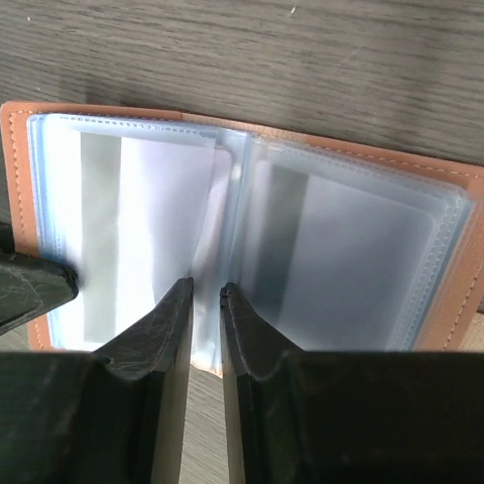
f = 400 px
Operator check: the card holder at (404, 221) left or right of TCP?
right
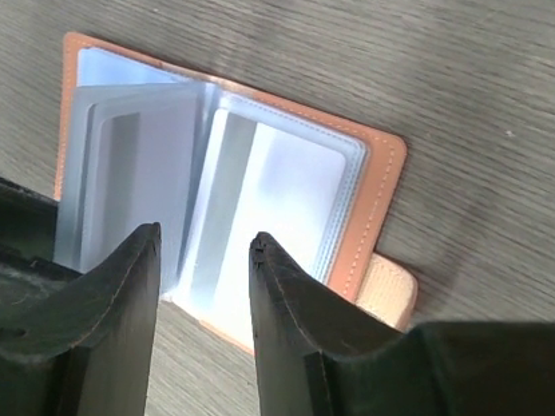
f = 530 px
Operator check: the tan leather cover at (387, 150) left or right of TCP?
right
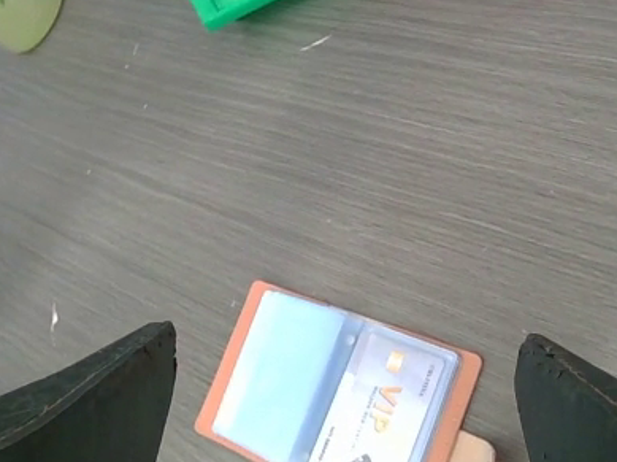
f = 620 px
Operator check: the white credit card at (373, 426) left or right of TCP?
right
